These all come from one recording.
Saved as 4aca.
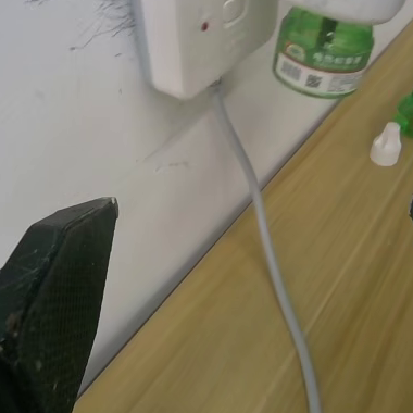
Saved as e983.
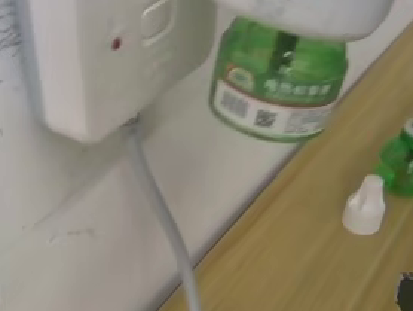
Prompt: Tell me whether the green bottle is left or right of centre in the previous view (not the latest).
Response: right

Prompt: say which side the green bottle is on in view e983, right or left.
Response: right

